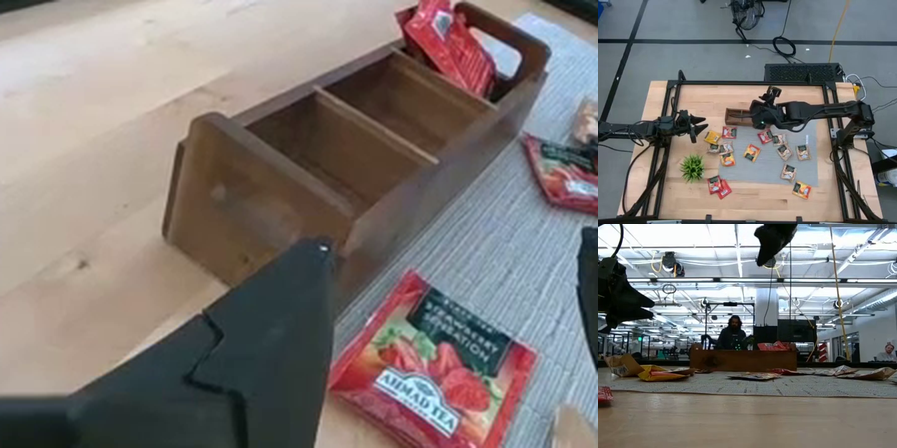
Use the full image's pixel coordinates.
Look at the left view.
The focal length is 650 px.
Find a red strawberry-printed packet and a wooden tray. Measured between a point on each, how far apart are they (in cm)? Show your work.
Red strawberry-printed packet: pixel (432, 367), depth ≈ 25.0 cm
Wooden tray: pixel (344, 148), depth ≈ 30.1 cm
Difference across the image ≈ 9.1 cm
Depth difference = 30.1 - 25.0 = 5.1 cm
Straight-line distance = √(difference across the image² + depth difference²) = √(9.1² + 5.1²) = 10.4 cm
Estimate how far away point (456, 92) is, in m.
0.356
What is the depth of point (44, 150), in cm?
28.7
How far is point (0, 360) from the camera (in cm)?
20.4
